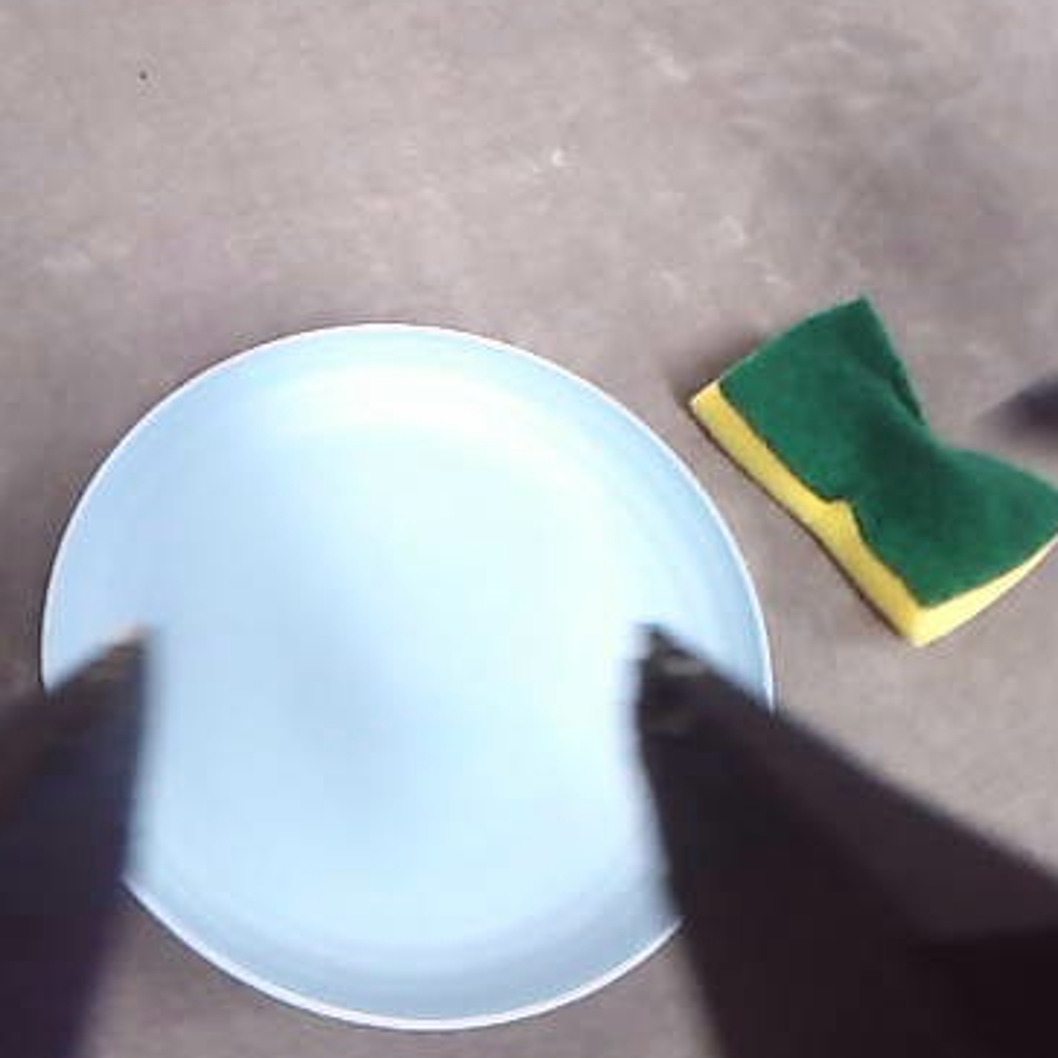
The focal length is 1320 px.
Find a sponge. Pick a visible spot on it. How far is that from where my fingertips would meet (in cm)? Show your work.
Where the fingertips would meet: pixel (391, 672), depth ~ 13.3 cm
Sponge: pixel (937, 526), depth ~ 39.9 cm
Ahead = object depth - fingertip depth = 39.9 - 13.3 = 26.6 cm
Right of the fingertips ~ 16.4 cm
Down from the fingertips ~ 1.0 cm
Distance = sqrt(ahead**2 + right**2 + down**2) = sqrt(26.6**2 + 16.4**2 + 1.0**2) = 31.3 cm
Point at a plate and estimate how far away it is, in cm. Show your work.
Location: (392, 540)
Opposite edges: (264, 989), (521, 354)
Apparent size = sqrt((521 - 264)**2 + (989 - 354)**2) = 685 px
True size ~ 20.1 cm
Distance from the camera = focal length * true size / apparent size = 1320 * 20.1 / 685 = 38.7 cm
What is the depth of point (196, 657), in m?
0.373
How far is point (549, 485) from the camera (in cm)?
41.7
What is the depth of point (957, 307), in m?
0.494
